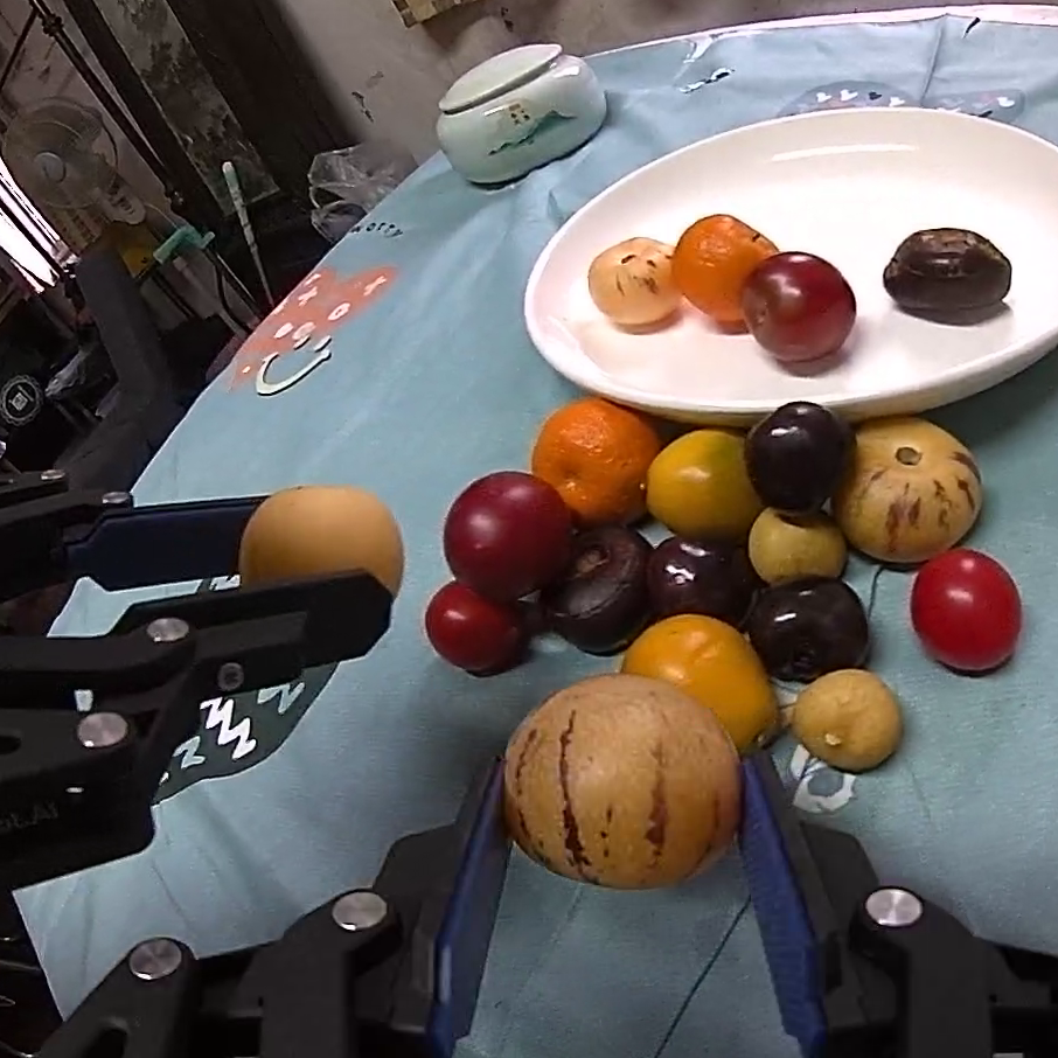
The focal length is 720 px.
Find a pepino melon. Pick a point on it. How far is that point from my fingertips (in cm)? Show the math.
Where the fingertips would meet: at (636, 791), depth ≈ 12.9 cm
Pepino melon: at (623, 782), depth ≈ 10.3 cm
Forward = object depth − fingertip depth = 10.3 − 12.9 = -2.6 cm
Right of the fingertips ≈ -0.2 cm
Down from the fingertips ≈ -0.9 cm
Total distance = √(forward² + right² + down²) = √((-2.6)² + (-0.2)² + (-0.9)²) = 2.8 cm
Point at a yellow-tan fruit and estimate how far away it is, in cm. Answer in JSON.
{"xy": [325, 537], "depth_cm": 13.3}
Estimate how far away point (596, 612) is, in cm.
21.4
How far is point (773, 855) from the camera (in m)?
0.093
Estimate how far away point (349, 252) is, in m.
0.506
